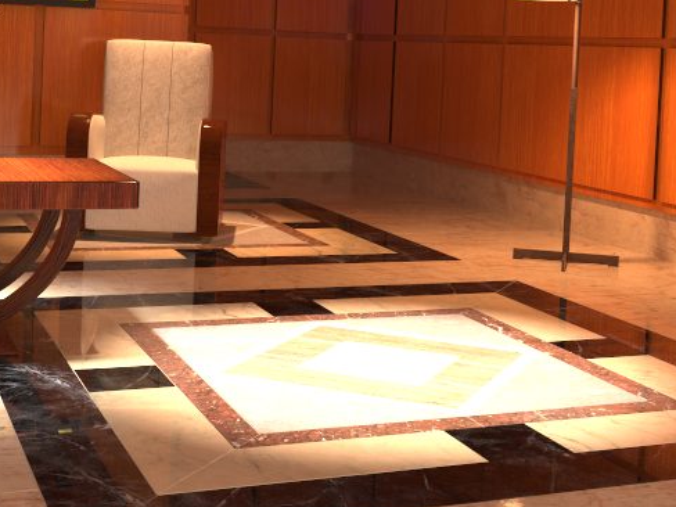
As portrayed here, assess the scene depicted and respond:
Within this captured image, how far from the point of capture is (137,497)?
2682 millimetres

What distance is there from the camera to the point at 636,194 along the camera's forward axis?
6.16 m

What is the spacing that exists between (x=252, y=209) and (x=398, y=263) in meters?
1.82

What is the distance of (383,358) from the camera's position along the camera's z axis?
3931 millimetres

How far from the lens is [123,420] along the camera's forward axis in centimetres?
320

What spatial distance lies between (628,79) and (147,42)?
2479 millimetres

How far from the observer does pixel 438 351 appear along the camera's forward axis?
13.3ft

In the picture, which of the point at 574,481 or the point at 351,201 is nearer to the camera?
the point at 574,481

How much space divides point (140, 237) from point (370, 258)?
1167mm

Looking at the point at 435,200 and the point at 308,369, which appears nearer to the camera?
the point at 308,369

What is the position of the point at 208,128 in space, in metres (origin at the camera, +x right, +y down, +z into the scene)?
(-0.62, -0.60, 5.91)

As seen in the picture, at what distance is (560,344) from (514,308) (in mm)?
573

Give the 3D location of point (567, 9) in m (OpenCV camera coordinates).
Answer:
(1.27, -1.35, 6.68)

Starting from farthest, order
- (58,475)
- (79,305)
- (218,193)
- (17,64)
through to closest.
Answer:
(17,64), (218,193), (79,305), (58,475)

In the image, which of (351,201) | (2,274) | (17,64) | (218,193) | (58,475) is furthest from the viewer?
(351,201)

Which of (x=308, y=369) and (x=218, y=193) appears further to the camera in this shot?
(x=218, y=193)

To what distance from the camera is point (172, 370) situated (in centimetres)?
369

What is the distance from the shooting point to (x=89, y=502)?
2649mm

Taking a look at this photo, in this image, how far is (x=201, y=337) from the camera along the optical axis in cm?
410

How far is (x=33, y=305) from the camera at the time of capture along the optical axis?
14.7 ft

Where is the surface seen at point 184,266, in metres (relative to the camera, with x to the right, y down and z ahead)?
(-0.66, 0.05, 5.35)

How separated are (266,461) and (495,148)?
4.82m

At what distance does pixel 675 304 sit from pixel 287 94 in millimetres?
4962
